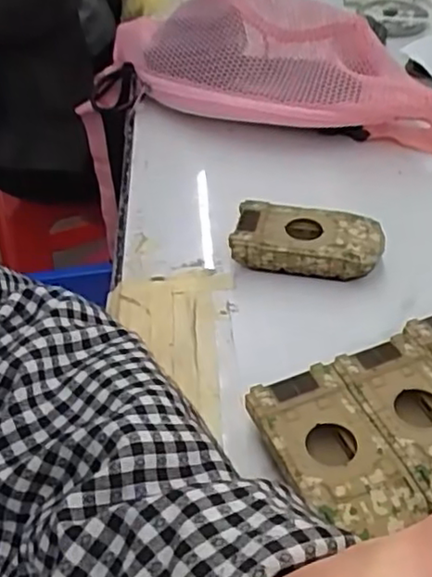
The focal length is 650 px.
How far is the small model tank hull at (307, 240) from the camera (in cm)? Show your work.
Edge pixels: (231, 232), (384, 251)
Real size ≈ 10.3 cm
Size in pixels = √((384 - 231)² + (251 - 232)²) = 154 px
Distance from the camera = focal length × real size / size in pixels = 650 × 10.3 / 154 = 43.5 cm
